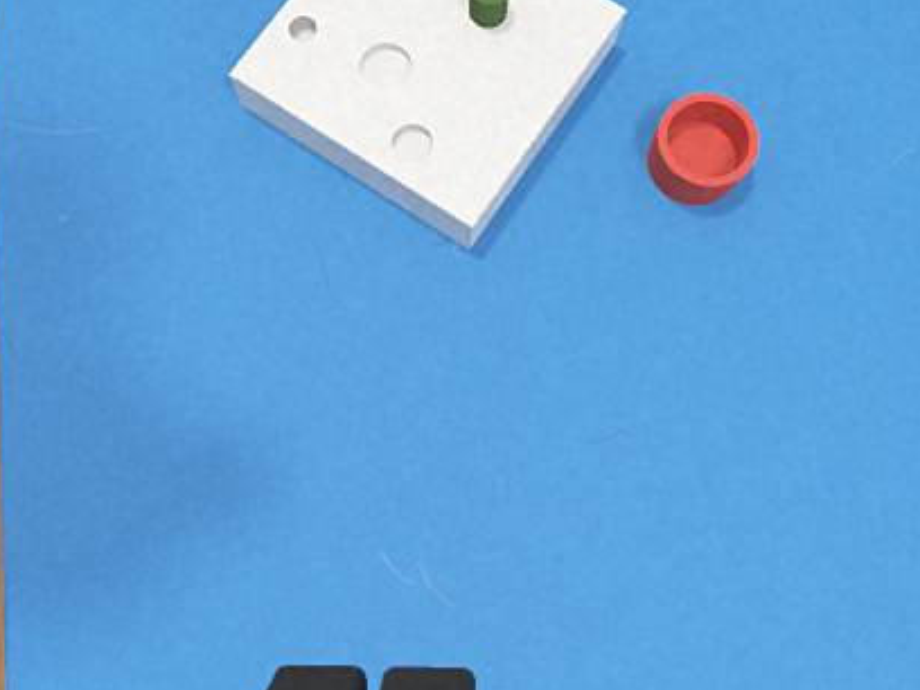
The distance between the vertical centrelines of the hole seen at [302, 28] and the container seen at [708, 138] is 13.8 cm.
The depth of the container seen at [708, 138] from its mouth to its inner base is 1.2 cm.
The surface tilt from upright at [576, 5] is 90°.
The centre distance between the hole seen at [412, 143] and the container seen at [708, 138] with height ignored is 9.6 cm.
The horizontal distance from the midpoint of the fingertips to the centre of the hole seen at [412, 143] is 15.6 cm.
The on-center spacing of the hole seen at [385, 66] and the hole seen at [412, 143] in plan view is 2.9 cm.
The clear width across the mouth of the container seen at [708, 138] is 2.7 cm.
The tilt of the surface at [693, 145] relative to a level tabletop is 0°.
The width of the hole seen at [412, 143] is 1.4 cm.
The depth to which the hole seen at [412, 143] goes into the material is 0.4 cm.
